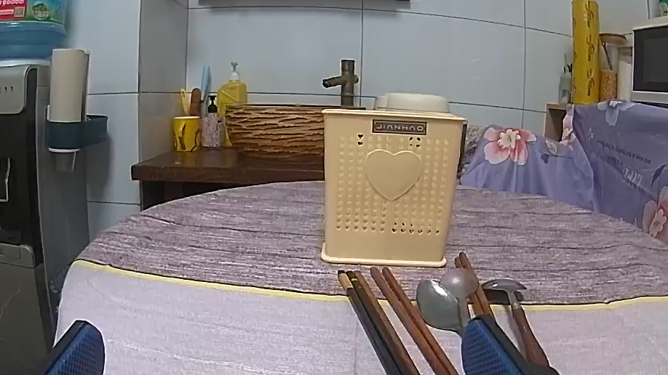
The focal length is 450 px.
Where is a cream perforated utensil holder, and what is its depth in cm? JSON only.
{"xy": [386, 187], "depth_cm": 43.0}
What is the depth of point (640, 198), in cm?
81.6
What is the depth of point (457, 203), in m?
0.714
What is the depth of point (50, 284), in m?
0.965
